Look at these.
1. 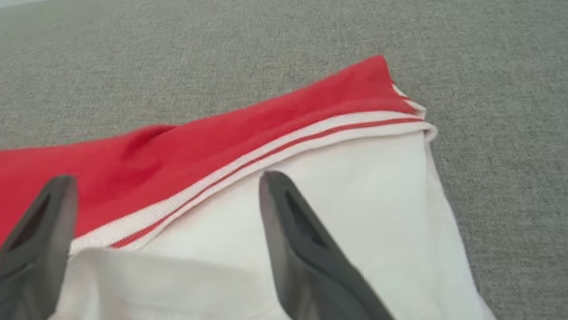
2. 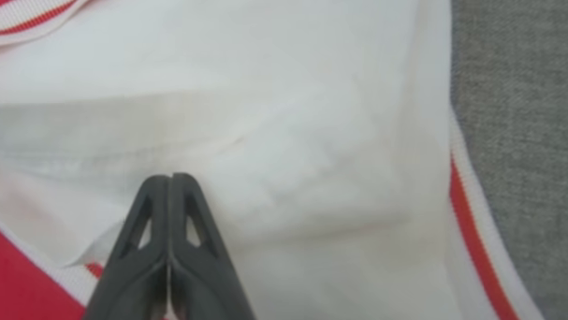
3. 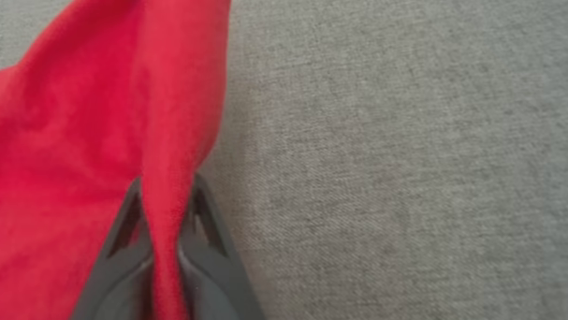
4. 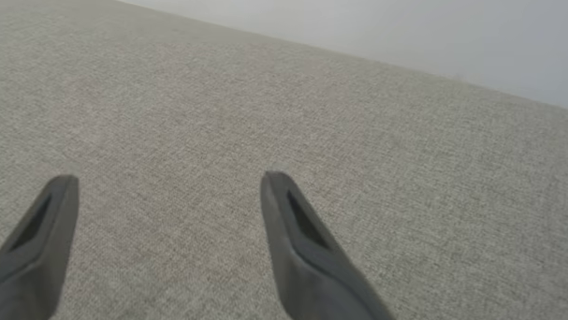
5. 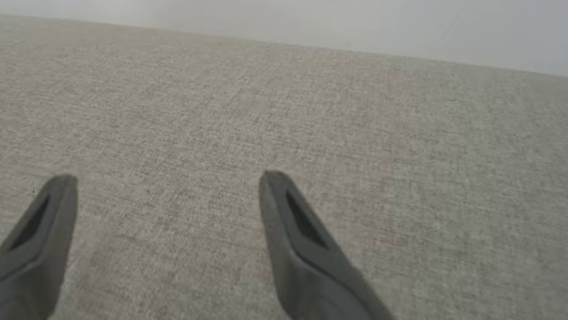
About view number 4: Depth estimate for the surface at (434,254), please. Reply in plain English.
The image puts the surface at (434,254) at a depth of 6.7 inches.

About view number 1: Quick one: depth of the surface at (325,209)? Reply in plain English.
From the lens, the surface at (325,209) is about 5.9 inches away.

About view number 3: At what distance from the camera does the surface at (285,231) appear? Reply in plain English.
Measured from the camera, the surface at (285,231) is 5.2 inches away.

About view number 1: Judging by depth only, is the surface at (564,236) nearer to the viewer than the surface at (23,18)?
yes

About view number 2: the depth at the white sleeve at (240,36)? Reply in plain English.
The white sleeve at (240,36) lies at roughly 4.2 inches from the camera.

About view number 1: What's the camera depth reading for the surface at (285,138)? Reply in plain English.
The camera sees the surface at (285,138) at a depth of 6.5 inches.

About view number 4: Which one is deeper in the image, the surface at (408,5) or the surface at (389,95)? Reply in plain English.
Seen from the camera, of the surface at (389,95) and the surface at (408,5) the further one is the surface at (408,5).

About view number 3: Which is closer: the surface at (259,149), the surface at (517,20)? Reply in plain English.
Of the surface at (259,149) and the surface at (517,20), the shallower in depth is the surface at (259,149).

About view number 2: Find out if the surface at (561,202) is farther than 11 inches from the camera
no

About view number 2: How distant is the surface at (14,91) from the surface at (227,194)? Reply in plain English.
Between the surface at (227,194) and the surface at (14,91), the distance is 2.3 inches.

